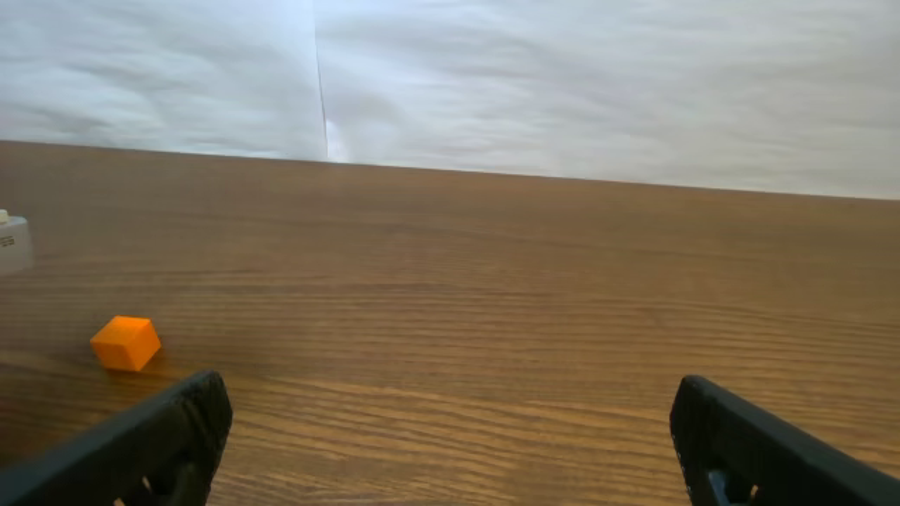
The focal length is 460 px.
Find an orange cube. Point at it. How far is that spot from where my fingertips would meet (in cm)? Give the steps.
Where the fingertips would meet: pixel (449, 399), depth ≈ 9.9 cm
Orange cube: pixel (127, 345), depth ≈ 30.9 cm
Forward = object depth − fingertip depth = 30.9 − 9.9 = 21.0 cm
Right of the fingertips ≈ -21.7 cm
Down from the fingertips ≈ 2.8 cm
Total distance = √(forward² + right² + down²) = √(21.0² + (-21.7)² + 2.8²) = 30.3 cm
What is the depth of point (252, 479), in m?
0.256
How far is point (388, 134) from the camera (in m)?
0.621
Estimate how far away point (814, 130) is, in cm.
56.1
